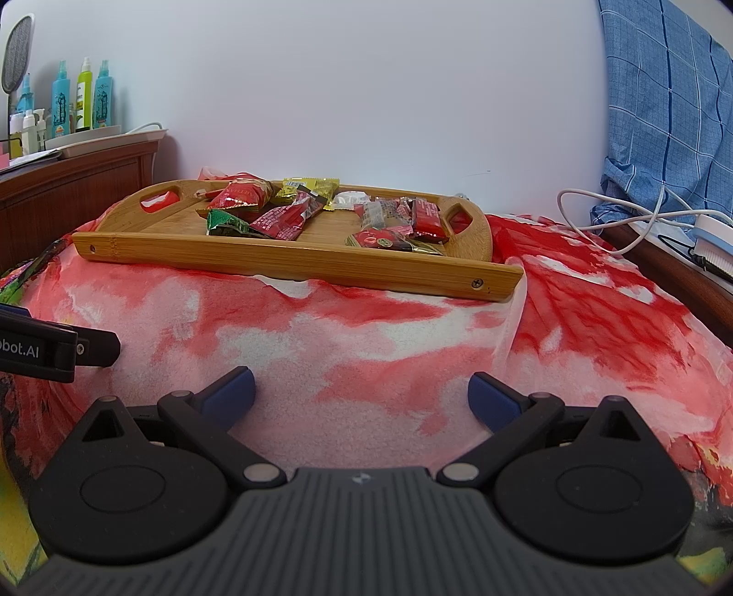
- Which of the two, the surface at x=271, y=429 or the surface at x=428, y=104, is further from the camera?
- The surface at x=428, y=104
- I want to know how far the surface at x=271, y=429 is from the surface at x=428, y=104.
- 627 millimeters
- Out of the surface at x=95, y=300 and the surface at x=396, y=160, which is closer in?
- The surface at x=95, y=300
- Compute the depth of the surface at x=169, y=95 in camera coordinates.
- 586 millimeters
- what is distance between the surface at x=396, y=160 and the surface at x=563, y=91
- 387 millimeters
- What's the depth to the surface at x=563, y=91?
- 513 millimeters
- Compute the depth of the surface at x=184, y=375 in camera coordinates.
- 149 millimeters
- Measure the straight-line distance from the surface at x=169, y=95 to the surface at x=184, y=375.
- 743 millimeters
